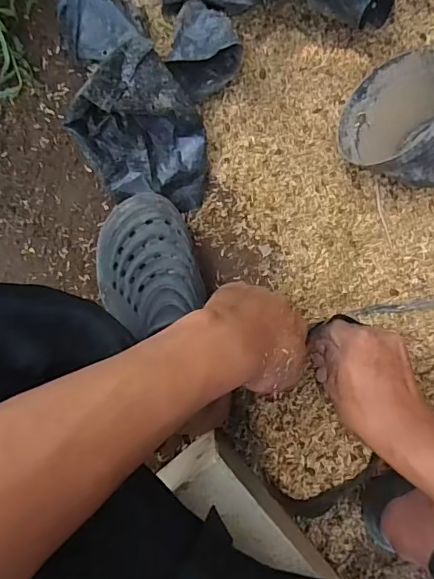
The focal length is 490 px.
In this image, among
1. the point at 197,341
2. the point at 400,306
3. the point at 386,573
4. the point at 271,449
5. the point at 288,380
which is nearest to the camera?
the point at 197,341

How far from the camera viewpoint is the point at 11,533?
0.701 feet

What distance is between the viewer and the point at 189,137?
1.799 ft

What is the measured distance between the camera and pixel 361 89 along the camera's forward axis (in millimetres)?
552

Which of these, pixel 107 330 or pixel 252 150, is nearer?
pixel 107 330

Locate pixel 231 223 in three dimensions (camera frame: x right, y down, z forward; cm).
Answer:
(1.9, -8.1, 59.4)

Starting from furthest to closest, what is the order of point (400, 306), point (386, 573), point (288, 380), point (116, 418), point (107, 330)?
1. point (386, 573)
2. point (400, 306)
3. point (107, 330)
4. point (288, 380)
5. point (116, 418)

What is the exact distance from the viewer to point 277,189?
0.583 metres

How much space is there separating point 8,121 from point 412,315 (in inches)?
20.92

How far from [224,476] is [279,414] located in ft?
0.281

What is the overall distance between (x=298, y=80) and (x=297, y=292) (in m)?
0.262

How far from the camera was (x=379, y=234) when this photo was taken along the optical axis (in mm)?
567

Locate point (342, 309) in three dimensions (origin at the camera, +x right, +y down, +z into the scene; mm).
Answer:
(153, 23, 586)

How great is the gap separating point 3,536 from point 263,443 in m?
0.300

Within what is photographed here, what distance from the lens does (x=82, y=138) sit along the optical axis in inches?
20.54

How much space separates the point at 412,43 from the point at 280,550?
23.55 inches

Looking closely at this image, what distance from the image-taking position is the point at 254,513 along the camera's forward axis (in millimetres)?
499

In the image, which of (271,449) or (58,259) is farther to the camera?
(58,259)

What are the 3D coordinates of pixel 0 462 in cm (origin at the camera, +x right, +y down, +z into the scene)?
(-9.4, 7.5, 21.8)

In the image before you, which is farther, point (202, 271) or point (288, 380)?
point (202, 271)

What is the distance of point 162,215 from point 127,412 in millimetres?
304

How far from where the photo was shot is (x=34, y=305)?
1.211 ft

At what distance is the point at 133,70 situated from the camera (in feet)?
1.638
